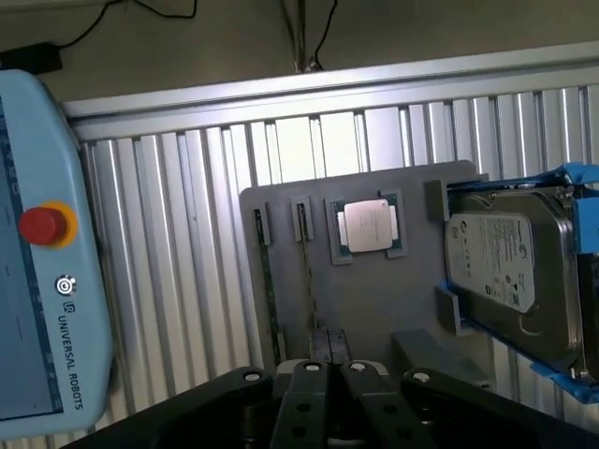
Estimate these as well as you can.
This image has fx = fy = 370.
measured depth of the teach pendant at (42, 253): 0.289 meters.
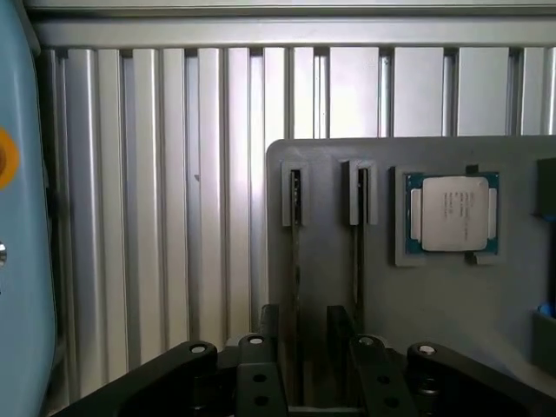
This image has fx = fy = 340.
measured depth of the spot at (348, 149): 0.203 meters.
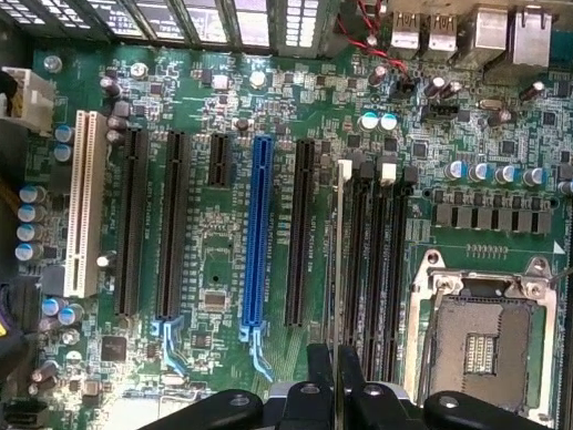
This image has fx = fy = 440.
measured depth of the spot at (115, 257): 0.208 meters.
